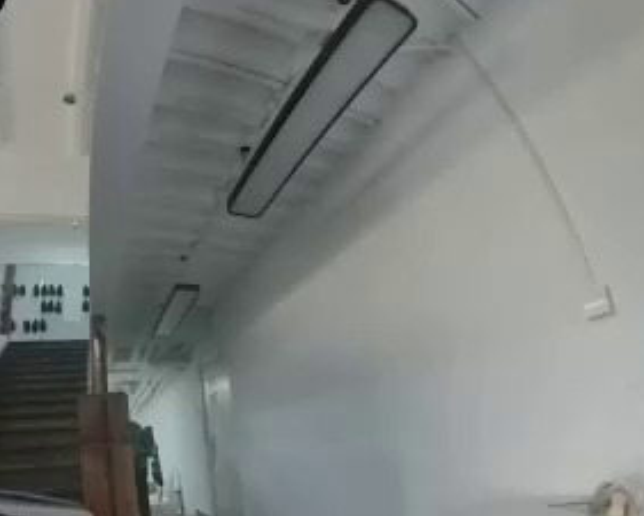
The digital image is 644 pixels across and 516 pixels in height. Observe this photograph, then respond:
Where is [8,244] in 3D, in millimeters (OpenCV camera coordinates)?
(-5465, -668, 4810)

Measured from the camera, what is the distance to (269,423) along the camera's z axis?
2.512 metres

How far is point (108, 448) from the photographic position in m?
0.786

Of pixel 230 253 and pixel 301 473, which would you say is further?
pixel 230 253

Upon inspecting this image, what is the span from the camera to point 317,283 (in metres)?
2.277

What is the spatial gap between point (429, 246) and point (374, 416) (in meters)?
0.874

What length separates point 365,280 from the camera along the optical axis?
192.3 cm

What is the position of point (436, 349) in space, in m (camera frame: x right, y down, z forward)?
(0.507, 0.374, 1.478)

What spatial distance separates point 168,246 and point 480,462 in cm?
248.5

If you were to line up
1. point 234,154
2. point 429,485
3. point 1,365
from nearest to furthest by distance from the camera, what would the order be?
point 429,485 < point 234,154 < point 1,365

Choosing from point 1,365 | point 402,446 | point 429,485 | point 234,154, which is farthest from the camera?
point 1,365

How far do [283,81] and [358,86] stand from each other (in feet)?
1.635

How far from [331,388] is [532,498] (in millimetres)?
1250

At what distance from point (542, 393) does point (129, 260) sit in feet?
9.218

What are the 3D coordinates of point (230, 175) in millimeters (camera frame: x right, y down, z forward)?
(-542, -523, 2147)

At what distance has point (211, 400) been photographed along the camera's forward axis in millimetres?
3643

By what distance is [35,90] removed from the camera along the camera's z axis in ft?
12.689

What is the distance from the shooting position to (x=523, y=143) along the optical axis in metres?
1.324

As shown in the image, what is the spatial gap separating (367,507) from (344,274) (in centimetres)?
132.3

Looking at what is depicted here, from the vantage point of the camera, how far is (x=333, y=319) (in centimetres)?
208.5

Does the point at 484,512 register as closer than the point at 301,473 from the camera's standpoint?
Yes

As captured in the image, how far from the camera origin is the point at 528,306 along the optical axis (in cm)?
120.9

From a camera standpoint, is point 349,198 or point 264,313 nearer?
point 349,198
